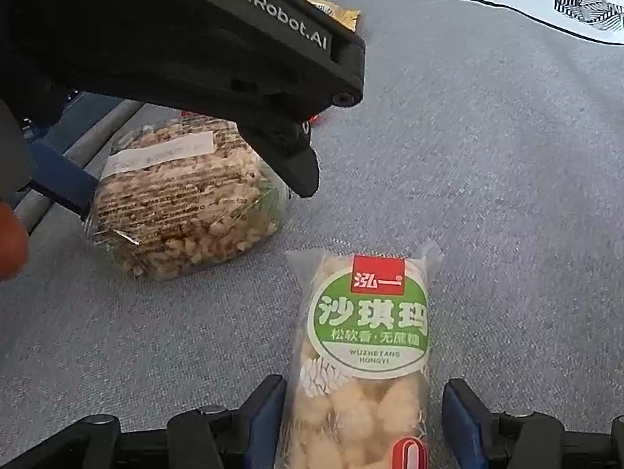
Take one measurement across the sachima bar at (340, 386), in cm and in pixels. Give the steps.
Physical span ≈ 3.5 cm
Edge pixels: (288, 385), (427, 390)
Apparent span = √((427 − 288)² + (390 − 385)²) = 139 px
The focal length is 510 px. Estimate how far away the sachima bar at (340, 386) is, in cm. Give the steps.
Distance from the camera = focal length × physical span / apparent span = 510 × 3.5 / 139 = 12.8 cm
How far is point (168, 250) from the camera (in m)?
0.194
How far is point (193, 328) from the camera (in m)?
0.191
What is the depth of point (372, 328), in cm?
13.1
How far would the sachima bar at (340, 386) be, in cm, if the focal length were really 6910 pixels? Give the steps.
Distance from the camera = focal length × physical span / apparent span = 6910 × 3.5 / 139 = 174.0 cm
